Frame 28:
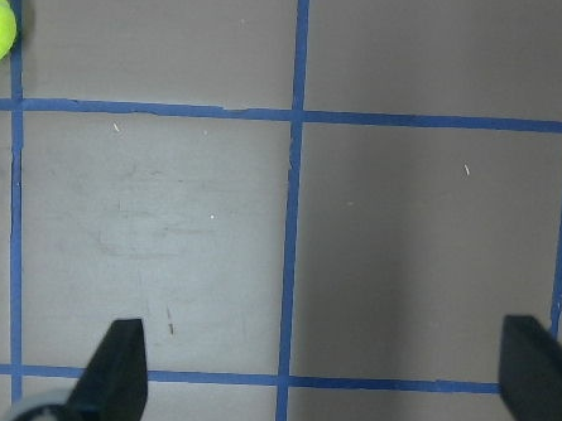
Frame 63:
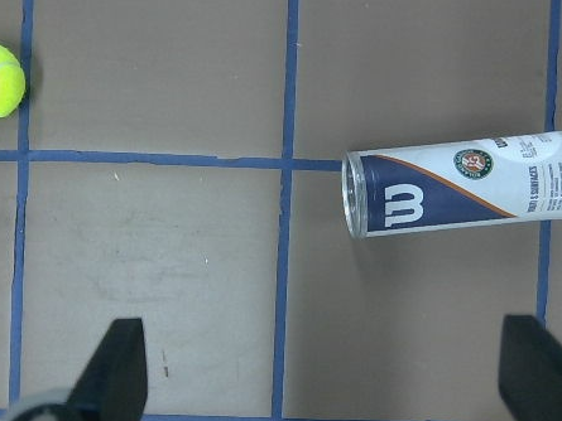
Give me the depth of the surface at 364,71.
about 53.4 cm

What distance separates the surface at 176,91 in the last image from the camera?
about 53.1 cm

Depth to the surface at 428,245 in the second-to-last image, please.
about 52.0 cm

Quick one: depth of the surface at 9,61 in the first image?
about 49.3 cm

